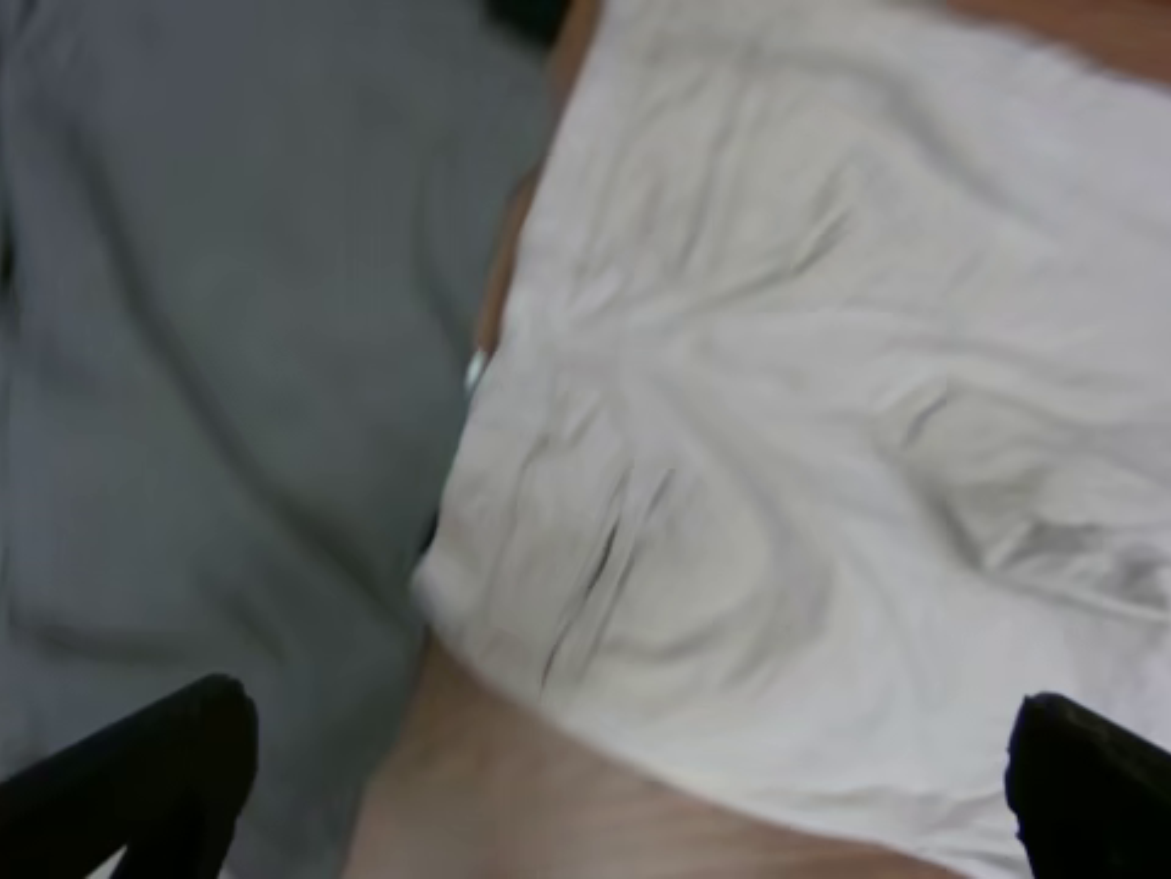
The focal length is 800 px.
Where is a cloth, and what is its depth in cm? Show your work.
Position in the image: (940, 316)
Endpoints: (798, 826), (1056, 50)
Apparent size = √((1056 - 798)² + (826 - 50)²) = 818 px
Actual size ≈ 52.6 cm
Depth = focal length × actual size / apparent size = 800 × 52.6 / 818 = 51.4 cm
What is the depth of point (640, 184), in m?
0.49
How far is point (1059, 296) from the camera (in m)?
0.51
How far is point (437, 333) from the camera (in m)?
0.43
